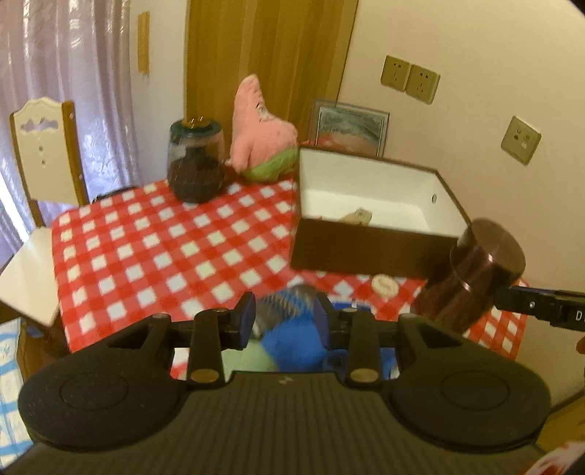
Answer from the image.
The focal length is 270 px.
Estimate depth: the blue-and-grey soft toy located at <288, 329>.
(A) 14.4 cm (B) 30.9 cm (C) 21.1 cm
=> B
Compared with pixel <204, 371>, is the white-lined brown box located at <369, 251> closer to the camera?
(A) No (B) Yes
=> A
Compared with pixel <110, 98>, is pixel <396, 91> closer to the camera?
(A) No (B) Yes
=> B
Is pixel <274, 257> more distant from the camera than 24 cm?
(A) Yes (B) No
=> A
